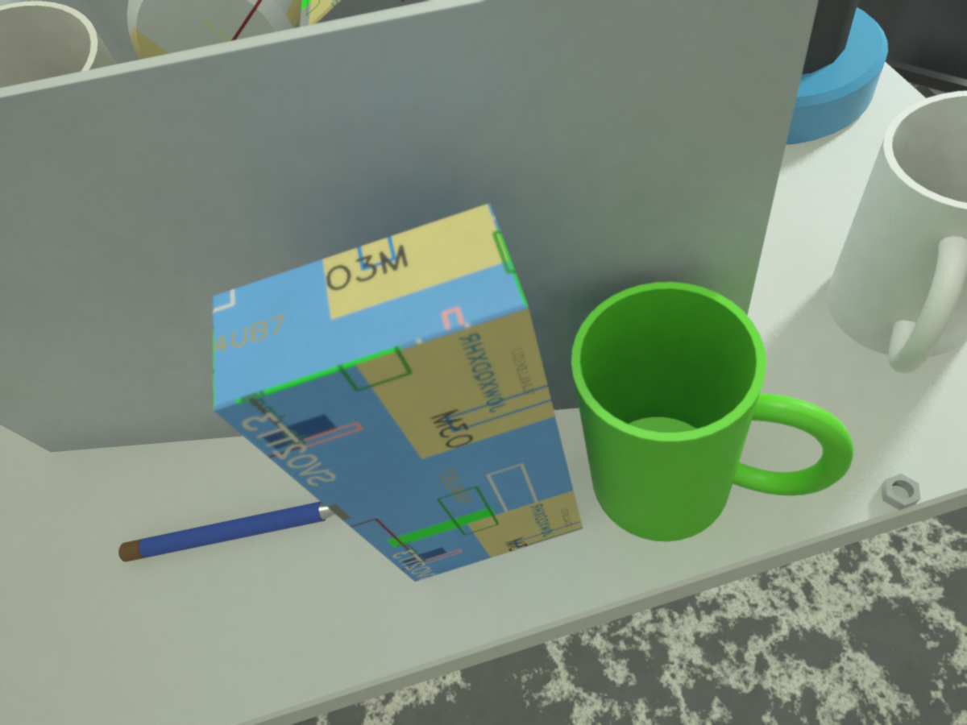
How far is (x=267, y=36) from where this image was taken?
6.94 inches

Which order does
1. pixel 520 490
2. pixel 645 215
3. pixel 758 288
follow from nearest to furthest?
1. pixel 645 215
2. pixel 520 490
3. pixel 758 288

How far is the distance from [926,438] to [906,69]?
1029mm

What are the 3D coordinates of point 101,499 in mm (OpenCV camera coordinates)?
(-220, 79, 376)

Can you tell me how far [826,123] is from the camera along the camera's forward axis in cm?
39.6

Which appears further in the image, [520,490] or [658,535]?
[658,535]

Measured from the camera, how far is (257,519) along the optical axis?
33.7 cm

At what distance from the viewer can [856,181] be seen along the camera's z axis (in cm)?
38.6

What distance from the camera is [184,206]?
0.738 ft

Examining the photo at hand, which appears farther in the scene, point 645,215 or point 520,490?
point 520,490

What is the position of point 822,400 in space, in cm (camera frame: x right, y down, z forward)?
(16.6, 1.9, 32.0)

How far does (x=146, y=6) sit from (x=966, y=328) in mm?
405

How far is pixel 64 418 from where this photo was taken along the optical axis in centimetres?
36.3

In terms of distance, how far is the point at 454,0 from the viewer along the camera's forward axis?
16.7 centimetres

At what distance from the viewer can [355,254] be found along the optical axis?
0.606 feet

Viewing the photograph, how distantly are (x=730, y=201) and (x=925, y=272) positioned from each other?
11.7 cm

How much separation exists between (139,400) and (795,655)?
3.549 ft
